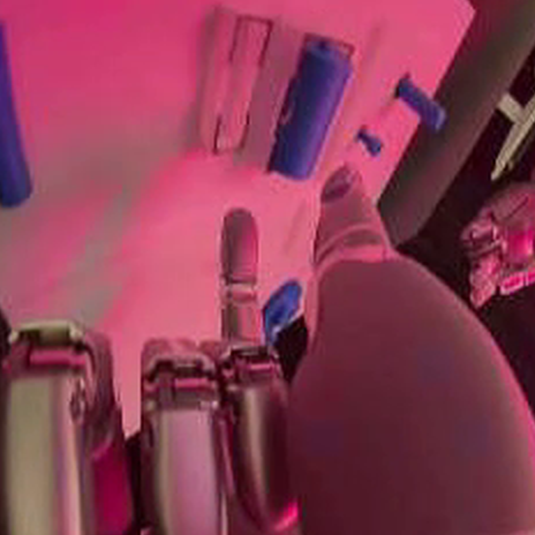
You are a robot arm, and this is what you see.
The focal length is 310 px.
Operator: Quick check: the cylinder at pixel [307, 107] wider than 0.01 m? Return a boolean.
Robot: true
